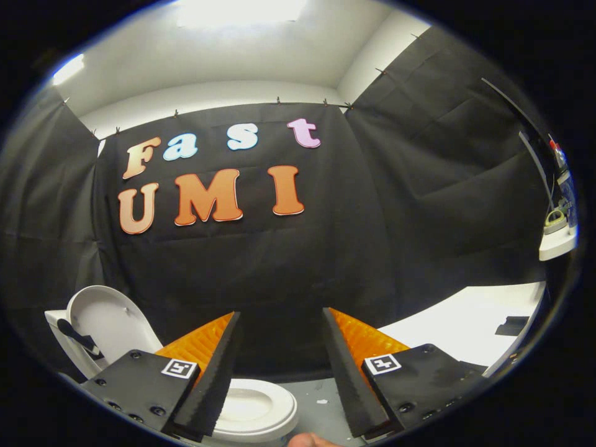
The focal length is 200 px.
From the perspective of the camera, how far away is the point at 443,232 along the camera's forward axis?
88.4cm

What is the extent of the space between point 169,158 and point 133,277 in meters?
0.940

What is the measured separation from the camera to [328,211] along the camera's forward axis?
1171 millimetres

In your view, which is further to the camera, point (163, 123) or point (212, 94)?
point (212, 94)

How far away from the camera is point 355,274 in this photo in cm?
109.8

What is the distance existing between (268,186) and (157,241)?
760mm

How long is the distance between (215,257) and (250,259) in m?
0.194

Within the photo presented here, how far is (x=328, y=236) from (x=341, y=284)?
1.036 ft

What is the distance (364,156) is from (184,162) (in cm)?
120.0

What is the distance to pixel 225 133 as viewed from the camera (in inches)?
47.83

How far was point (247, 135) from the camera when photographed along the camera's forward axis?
122.5 centimetres

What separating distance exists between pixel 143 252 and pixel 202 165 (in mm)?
723

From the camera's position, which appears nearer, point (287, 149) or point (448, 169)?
point (448, 169)

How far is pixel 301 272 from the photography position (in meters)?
1.065

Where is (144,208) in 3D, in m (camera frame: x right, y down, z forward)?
(-0.950, -0.118, 1.002)

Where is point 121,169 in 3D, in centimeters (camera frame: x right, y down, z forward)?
(-130.1, -49.8, 104.3)

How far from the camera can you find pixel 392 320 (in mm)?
1043

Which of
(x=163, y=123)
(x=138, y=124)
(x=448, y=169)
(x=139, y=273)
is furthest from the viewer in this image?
(x=138, y=124)

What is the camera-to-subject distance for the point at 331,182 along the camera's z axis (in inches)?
47.97

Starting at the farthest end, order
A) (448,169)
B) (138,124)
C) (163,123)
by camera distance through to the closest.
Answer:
1. (138,124)
2. (163,123)
3. (448,169)

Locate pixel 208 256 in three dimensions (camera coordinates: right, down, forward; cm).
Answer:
(-47.7, 20.3, 100.5)

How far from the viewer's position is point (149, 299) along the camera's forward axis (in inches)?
35.52

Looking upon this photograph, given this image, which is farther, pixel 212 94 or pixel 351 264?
pixel 212 94
